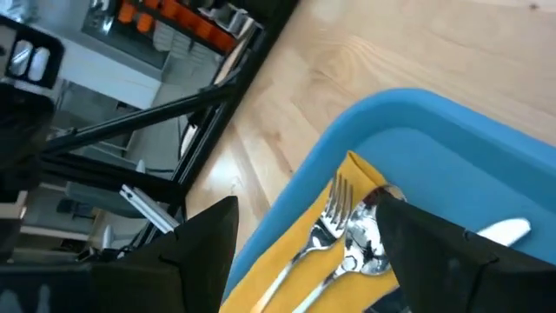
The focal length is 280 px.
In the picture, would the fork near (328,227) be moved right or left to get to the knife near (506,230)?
right

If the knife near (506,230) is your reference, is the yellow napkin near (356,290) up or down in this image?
down

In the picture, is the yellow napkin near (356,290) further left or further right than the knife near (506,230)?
left

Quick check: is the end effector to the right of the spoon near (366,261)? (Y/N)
N

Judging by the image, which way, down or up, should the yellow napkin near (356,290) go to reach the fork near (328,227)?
up

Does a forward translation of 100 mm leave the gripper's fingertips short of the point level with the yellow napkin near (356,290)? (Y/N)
N

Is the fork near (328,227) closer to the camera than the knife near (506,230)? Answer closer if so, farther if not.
farther

